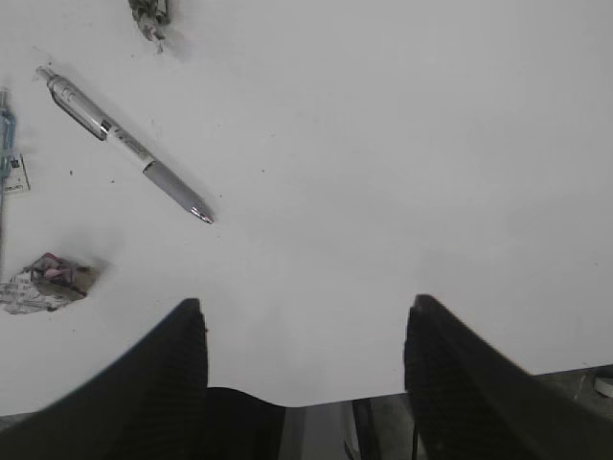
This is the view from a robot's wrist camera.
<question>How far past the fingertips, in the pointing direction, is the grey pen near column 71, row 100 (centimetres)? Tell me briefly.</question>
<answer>Around 21.5cm forward.</answer>
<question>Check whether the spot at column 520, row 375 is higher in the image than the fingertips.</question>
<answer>No.</answer>
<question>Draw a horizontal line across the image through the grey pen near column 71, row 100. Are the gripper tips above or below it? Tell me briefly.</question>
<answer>In the image, the gripper tips are below the grey pen near column 71, row 100.</answer>
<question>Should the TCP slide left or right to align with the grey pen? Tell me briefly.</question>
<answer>Left, that's it.</answer>
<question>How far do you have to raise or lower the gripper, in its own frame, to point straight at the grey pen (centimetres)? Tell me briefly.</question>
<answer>Approximately 1.2cm up.</answer>
